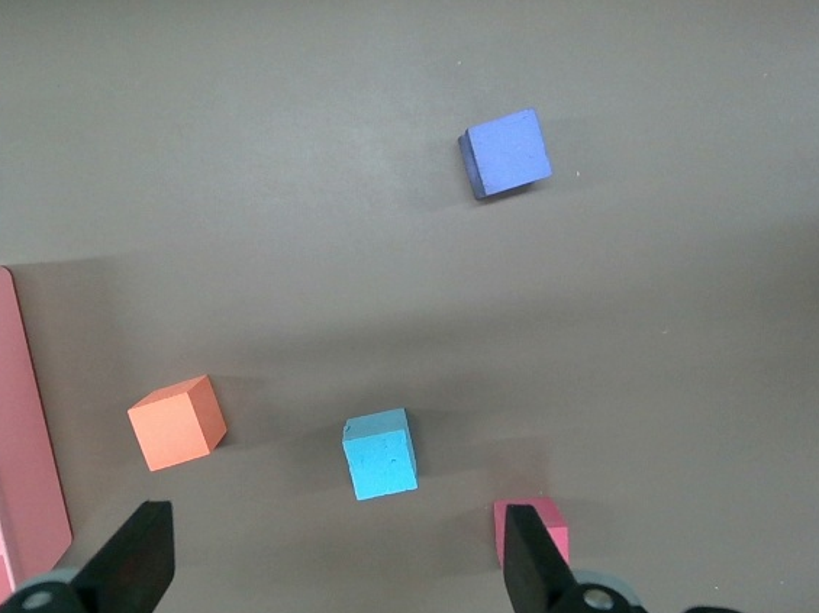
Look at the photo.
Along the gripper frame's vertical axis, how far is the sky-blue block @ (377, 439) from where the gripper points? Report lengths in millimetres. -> 88 down
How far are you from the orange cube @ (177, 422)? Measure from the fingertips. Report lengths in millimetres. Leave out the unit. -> 385
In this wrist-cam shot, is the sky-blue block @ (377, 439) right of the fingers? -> Yes.
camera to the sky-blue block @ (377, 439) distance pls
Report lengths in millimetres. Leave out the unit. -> 503
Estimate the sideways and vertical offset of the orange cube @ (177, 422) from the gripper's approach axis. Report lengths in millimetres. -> 171 left, then 74 down
